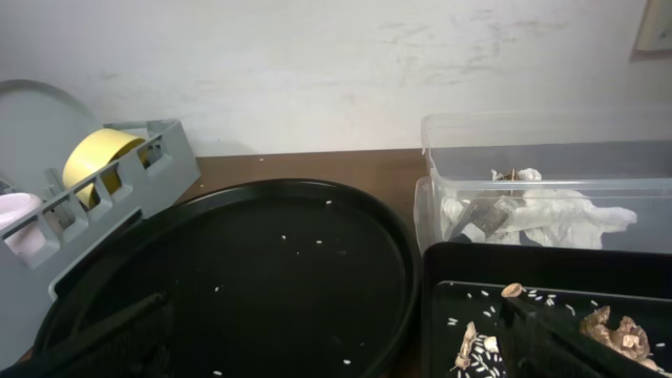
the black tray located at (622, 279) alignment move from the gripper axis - 242 mm right, 116 mm down
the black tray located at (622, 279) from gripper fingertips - 311 mm
